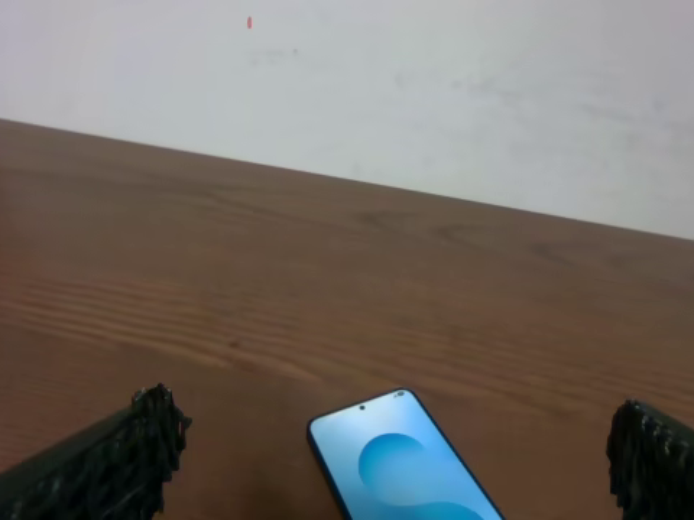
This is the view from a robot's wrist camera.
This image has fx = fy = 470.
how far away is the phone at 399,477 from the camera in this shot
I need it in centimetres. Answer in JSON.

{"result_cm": 26}

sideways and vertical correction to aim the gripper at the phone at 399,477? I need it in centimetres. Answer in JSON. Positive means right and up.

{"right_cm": 0, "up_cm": -15}

